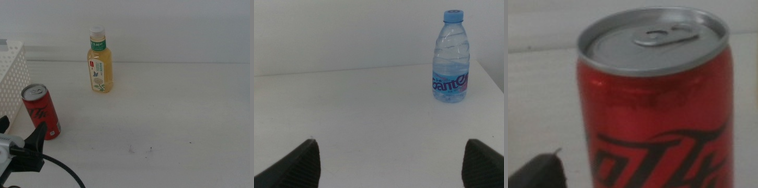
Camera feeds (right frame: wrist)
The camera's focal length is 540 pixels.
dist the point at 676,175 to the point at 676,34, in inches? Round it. Roughly 2 in.
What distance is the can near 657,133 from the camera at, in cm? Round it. Roughly 18 cm.
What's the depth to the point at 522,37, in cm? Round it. Roughly 54 cm.
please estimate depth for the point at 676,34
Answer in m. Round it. Roughly 0.19 m.
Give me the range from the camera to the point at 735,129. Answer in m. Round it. Roughly 0.39 m.
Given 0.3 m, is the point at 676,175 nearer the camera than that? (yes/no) Yes.
